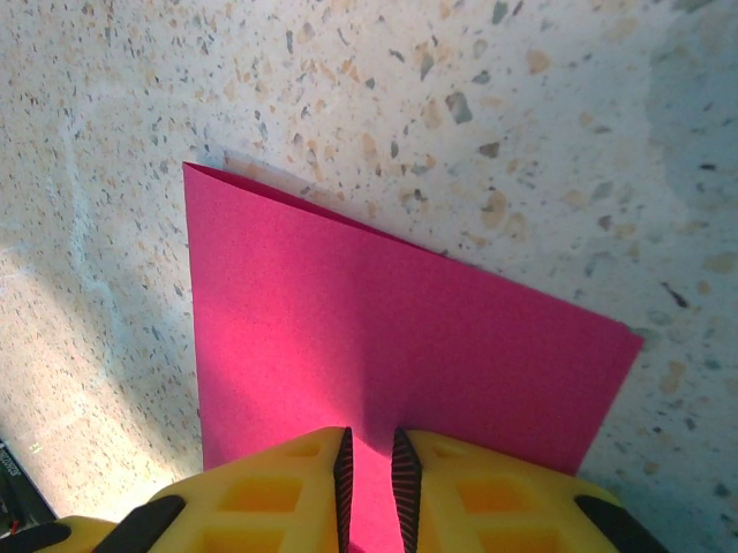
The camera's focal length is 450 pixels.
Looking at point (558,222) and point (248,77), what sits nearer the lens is point (558,222).
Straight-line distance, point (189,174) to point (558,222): 8.3 centimeters.
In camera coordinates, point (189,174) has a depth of 10.5 centimeters.
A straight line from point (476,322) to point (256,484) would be 4.2 centimeters long.
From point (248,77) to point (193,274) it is 5.4 centimeters.
